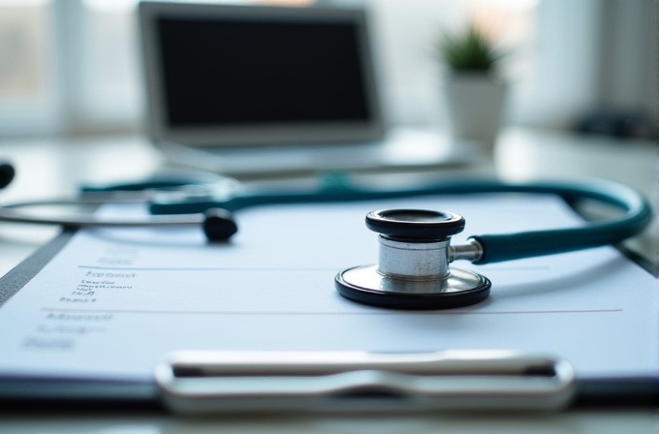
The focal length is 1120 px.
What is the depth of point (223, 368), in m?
0.303
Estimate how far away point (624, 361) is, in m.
0.312
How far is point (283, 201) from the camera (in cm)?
53.3
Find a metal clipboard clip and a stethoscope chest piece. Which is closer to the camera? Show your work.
Metal clipboard clip: at (364, 383), depth ≈ 29.7 cm
Stethoscope chest piece: at (414, 263), depth ≈ 36.5 cm
Compare the depths: 29.7 < 36.5
Answer: metal clipboard clip
